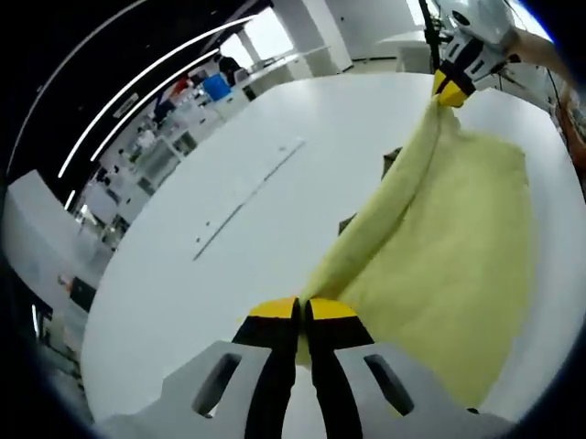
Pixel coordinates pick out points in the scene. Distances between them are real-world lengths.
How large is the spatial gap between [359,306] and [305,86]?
74.4 centimetres

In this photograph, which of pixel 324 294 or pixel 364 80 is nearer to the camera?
pixel 324 294

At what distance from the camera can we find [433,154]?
0.589 ft

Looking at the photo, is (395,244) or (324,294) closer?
(324,294)

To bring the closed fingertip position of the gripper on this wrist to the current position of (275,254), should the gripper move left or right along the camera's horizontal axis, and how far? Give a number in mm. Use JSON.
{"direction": "left", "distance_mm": 27}

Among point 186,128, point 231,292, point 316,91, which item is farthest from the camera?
point 186,128

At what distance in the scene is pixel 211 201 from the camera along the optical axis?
0.358m

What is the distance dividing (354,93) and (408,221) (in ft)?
1.370

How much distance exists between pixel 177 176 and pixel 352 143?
60.9 centimetres

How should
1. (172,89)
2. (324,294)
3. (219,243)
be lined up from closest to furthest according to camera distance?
(324,294)
(219,243)
(172,89)

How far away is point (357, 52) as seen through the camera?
3348 mm

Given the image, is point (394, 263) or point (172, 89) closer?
point (394, 263)

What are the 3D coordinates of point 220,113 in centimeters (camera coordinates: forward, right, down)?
(184.7, -91.1, -114.5)

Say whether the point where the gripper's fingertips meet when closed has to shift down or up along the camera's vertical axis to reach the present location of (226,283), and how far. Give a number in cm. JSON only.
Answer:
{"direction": "down", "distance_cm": 3.6}

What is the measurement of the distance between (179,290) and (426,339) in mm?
326

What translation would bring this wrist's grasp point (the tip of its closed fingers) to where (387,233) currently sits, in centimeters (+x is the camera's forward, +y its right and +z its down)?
(2.2, 7.3, -3.6)

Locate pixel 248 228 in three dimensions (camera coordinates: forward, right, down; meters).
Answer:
(0.267, -0.074, 0.018)

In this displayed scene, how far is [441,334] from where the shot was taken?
0.091m

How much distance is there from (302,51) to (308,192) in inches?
183.93

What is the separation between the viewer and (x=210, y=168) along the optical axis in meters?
0.475

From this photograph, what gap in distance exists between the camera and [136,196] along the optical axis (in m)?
1.475

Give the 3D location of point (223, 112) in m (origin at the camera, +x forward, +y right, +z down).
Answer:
(1.864, -0.874, -1.161)

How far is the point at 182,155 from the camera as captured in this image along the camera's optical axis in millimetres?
1691

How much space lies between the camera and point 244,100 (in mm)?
1951

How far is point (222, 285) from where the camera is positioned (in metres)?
0.223

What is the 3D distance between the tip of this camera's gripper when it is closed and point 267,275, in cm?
9.2

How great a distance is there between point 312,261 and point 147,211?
68.1 cm
